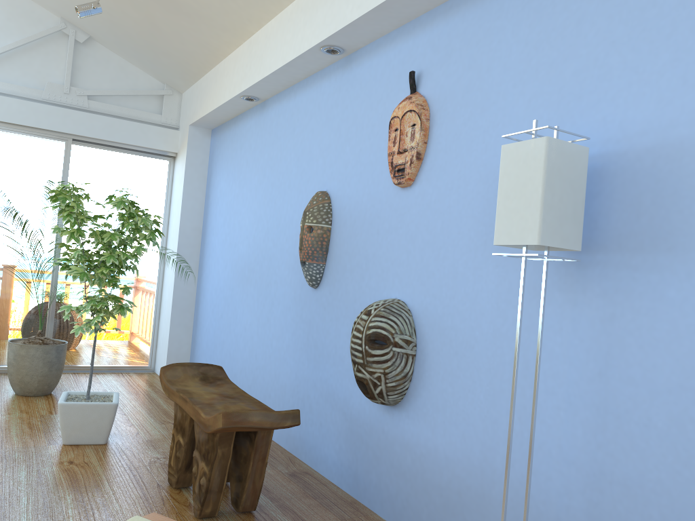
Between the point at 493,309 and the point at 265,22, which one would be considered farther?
the point at 265,22

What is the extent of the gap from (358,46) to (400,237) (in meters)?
1.10

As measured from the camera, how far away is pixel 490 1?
2.28 metres

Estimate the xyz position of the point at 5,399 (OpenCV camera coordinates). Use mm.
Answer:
(-2290, 928, 4025)

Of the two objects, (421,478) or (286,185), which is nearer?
(421,478)

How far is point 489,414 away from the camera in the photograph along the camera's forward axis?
2092 millimetres

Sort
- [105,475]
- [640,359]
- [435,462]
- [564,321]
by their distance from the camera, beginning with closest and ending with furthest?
[640,359] → [564,321] → [435,462] → [105,475]

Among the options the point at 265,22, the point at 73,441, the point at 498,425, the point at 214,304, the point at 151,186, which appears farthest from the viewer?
the point at 151,186

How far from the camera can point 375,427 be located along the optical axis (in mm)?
2685

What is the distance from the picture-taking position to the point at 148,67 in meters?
5.24

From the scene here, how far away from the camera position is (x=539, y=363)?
69.9 inches

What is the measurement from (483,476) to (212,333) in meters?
3.09

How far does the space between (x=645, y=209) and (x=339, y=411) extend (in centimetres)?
180

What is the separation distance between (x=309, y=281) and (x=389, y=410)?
0.94 metres

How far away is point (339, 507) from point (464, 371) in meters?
0.93

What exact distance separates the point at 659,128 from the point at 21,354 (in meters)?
4.04

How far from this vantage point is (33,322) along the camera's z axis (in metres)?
4.96

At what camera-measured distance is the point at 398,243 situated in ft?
8.74

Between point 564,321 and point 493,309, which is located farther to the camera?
point 493,309

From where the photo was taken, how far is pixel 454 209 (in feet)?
7.71

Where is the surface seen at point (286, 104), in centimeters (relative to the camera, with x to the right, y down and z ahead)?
(-40, -101, 390)

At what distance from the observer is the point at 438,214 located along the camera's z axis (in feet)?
7.99

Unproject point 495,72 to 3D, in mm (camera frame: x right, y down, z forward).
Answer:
(545, -695, 2222)
